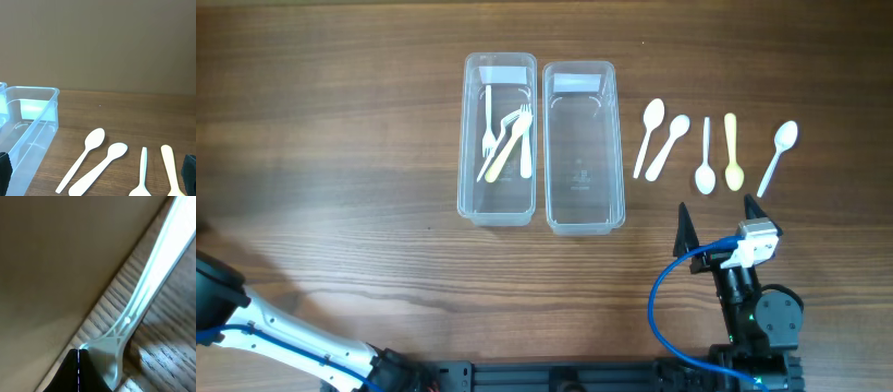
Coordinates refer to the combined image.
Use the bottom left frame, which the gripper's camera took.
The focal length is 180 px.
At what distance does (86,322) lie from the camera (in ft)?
0.386

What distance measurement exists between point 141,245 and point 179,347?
0.051 meters

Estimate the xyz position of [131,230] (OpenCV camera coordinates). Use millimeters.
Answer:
(16, -30, 85)

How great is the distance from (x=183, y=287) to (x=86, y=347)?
69 mm

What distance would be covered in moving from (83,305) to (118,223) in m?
0.050

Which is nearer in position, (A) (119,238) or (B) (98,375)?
(B) (98,375)

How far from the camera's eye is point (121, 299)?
101mm

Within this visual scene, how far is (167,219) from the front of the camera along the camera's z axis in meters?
0.081

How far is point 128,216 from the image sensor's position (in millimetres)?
79

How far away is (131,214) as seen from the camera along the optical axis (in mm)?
79

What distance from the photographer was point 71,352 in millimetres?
85

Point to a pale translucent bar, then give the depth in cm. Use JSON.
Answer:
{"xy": [151, 278], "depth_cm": 8.9}

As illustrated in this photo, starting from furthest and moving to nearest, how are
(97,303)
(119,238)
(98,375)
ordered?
(97,303), (119,238), (98,375)

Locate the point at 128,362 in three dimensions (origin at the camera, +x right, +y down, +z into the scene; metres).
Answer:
(0.017, 0.039, 0.101)

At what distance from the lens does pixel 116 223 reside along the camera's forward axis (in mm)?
78

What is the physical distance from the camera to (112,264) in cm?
9.5

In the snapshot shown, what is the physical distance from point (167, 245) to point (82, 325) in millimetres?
71

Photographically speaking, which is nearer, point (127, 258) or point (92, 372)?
point (92, 372)
